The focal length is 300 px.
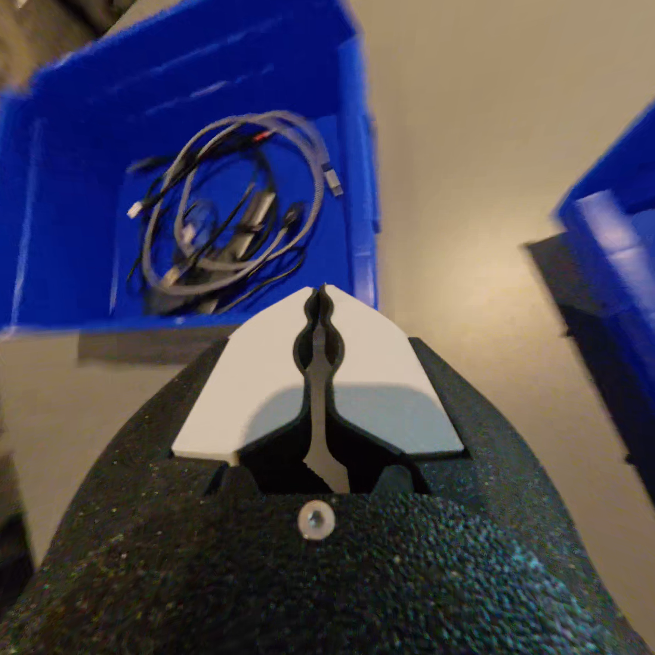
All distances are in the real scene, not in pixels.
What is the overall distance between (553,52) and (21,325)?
450 mm

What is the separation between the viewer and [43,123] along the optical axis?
24.4 centimetres

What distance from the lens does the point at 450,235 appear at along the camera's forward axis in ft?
0.73

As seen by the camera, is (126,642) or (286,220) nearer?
(126,642)

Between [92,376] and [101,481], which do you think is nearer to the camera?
[101,481]

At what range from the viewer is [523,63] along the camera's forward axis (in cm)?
22.0

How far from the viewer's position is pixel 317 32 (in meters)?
0.20

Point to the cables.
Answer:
(232, 206)

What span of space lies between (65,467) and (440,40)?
52.8 centimetres

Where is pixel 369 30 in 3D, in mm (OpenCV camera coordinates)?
(38, -266, 259)

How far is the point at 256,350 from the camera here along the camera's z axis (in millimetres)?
91

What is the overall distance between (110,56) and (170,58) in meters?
0.04

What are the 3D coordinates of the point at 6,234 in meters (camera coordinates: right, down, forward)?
(-0.254, -0.075, 0.229)

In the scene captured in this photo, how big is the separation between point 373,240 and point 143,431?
14.5 centimetres

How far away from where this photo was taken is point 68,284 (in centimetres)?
26.6

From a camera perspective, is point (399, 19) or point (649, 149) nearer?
point (649, 149)

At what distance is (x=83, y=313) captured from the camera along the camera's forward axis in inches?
10.85

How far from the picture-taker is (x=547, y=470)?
0.632 feet
